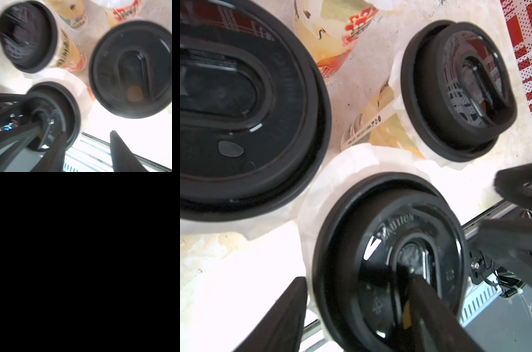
(1) Am I, at my fingertips, closer than 9 centimeters to the milk tea cups at <377, 131>?
Solution: No
